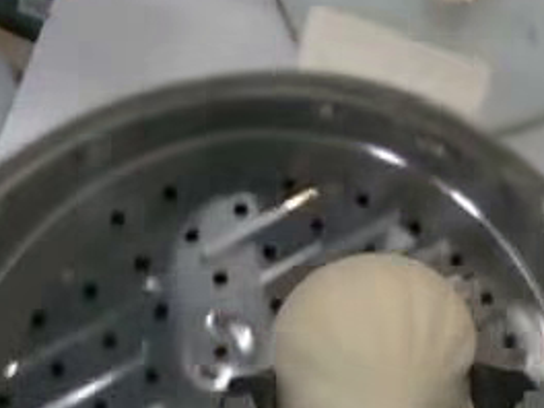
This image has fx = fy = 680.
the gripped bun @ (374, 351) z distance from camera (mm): 230
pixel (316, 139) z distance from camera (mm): 274
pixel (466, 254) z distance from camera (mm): 277
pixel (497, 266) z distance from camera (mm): 274
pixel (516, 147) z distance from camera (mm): 469
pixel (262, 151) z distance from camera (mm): 280
